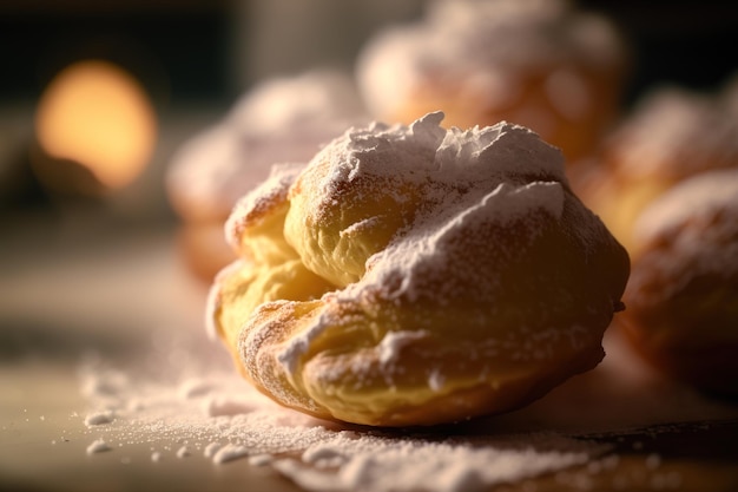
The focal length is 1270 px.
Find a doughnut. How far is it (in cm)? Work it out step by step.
Position in the image: (419, 275)
Endpoints: (210, 300), (627, 257)
Size in pixels = sqrt((627 - 210)^2 + (300 - 257)^2) = 419 px
Actual size ≈ 7.3 cm
Depth = focal length * actual size / size in pixels = 1270 * 7.3 / 419 = 22.1 cm
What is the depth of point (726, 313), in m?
0.254
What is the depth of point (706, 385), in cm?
25.3
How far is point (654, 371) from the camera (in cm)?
26.8
